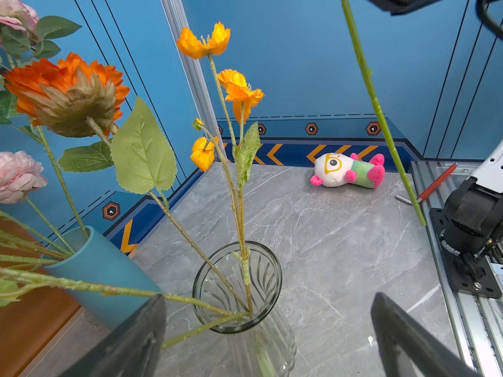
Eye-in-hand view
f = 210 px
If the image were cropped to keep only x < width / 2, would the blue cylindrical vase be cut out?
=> no
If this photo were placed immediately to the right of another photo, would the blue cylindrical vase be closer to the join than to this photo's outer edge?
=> yes
